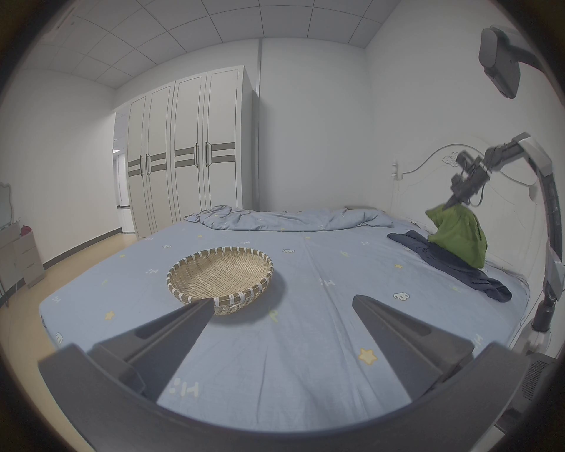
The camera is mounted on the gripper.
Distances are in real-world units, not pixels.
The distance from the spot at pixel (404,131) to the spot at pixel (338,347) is 1.774 metres.
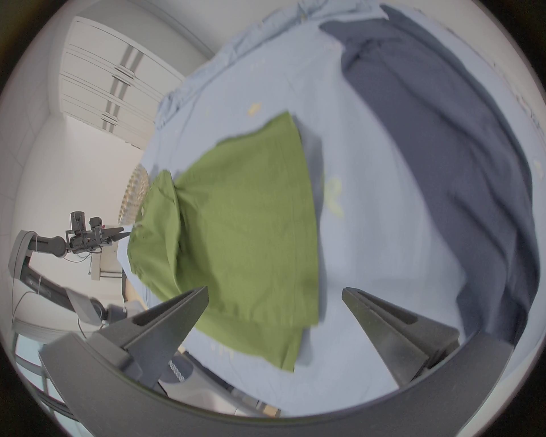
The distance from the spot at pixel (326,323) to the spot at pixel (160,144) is 0.900 metres.
